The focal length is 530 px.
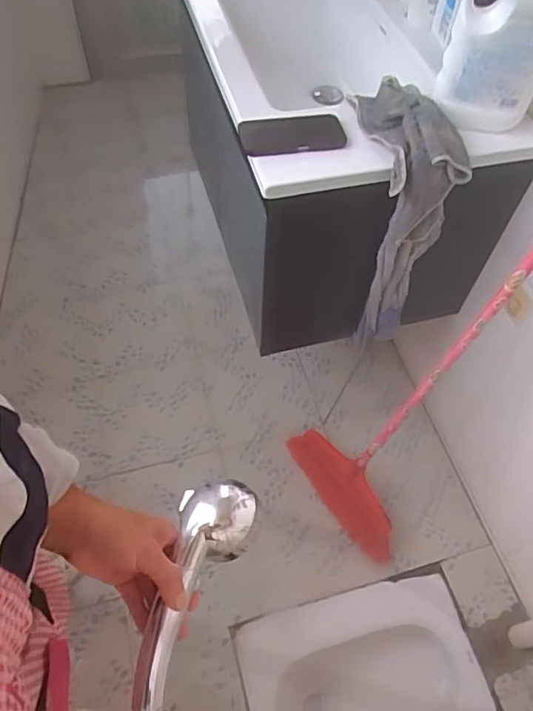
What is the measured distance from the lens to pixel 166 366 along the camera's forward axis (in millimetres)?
1594

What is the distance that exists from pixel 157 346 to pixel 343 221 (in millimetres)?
886

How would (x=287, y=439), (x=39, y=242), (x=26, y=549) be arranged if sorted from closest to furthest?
(x=26, y=549) → (x=287, y=439) → (x=39, y=242)

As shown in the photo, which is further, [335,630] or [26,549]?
[335,630]

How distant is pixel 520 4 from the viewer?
2.343 ft

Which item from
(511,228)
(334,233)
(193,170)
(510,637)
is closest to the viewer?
(334,233)

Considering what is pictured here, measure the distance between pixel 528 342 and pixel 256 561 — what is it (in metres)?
0.820

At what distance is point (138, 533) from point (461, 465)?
3.778ft

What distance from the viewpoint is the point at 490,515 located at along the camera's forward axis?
53.35 inches

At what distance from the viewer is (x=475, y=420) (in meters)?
1.329

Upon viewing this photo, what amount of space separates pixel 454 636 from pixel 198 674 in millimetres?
599

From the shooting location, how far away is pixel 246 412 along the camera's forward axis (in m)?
1.541

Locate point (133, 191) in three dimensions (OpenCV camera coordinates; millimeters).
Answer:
(-504, -622, 2022)

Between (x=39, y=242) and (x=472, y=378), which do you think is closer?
(x=472, y=378)

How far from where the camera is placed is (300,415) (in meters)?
1.528

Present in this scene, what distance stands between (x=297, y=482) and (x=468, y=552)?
459mm

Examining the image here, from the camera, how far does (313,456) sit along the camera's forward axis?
4.692ft

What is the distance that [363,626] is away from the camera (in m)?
1.257

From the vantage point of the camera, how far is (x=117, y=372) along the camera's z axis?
1594mm

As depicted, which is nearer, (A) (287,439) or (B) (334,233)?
(B) (334,233)

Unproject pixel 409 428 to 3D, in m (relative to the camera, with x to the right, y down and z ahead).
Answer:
(0.404, 0.205, 1.503)

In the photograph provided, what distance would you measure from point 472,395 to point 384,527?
390mm

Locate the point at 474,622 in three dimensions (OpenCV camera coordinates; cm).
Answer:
(48.9, 62.6, 125.1)
